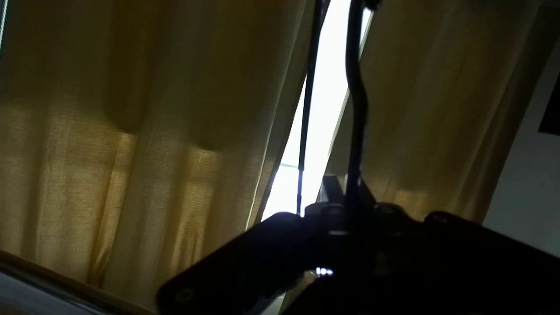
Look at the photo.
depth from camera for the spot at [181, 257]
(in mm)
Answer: 1096 millimeters
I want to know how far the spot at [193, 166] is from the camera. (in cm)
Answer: 104.2 centimeters
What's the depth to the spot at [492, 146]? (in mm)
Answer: 1424 millimeters
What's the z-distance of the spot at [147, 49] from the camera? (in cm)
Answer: 91.7 centimeters
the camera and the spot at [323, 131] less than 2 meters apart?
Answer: yes
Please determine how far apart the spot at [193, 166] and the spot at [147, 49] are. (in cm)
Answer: 37.1 centimeters
